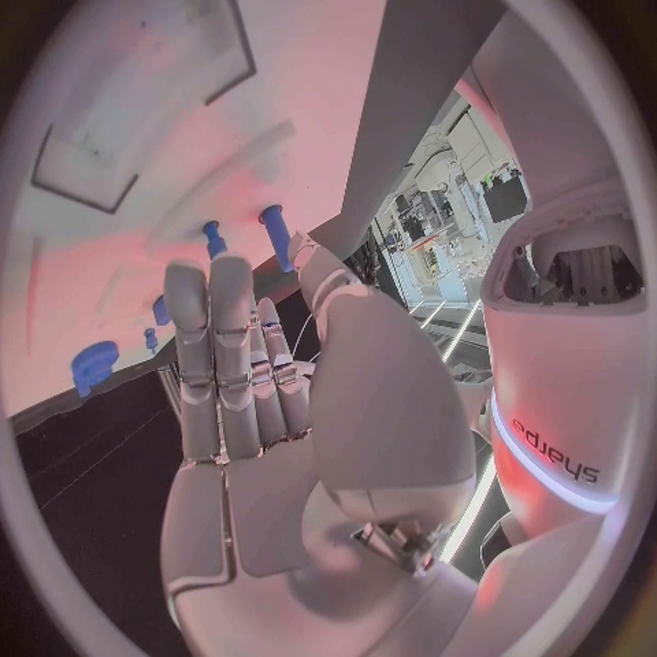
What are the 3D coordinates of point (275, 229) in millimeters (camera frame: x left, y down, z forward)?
(37, -62, 135)

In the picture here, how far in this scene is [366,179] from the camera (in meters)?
0.191

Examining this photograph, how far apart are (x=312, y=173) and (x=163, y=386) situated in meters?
1.058

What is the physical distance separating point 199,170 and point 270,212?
0.234ft

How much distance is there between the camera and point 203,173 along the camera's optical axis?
2.77 inches

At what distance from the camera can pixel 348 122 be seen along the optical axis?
96mm

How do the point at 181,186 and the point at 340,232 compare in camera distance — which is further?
the point at 340,232

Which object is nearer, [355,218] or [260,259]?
[260,259]

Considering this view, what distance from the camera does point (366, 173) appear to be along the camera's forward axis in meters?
0.176

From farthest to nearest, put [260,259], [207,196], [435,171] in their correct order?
[435,171] > [260,259] > [207,196]

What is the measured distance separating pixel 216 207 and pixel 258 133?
48 mm

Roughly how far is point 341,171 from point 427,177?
2.666m

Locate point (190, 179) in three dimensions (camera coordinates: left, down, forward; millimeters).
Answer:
(67, -61, 68)

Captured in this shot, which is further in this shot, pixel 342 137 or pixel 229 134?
pixel 342 137

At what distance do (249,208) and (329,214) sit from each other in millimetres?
133

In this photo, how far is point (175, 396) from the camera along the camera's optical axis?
2.532 ft

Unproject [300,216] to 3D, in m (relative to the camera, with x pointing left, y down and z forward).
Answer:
(0.024, -0.097, 0.187)

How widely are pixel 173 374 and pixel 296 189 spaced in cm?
105.4

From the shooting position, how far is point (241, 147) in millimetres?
72

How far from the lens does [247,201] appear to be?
0.115 meters

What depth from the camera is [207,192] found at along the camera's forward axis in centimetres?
8.3

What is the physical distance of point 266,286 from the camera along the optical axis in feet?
1.232

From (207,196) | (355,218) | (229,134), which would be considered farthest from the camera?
(355,218)
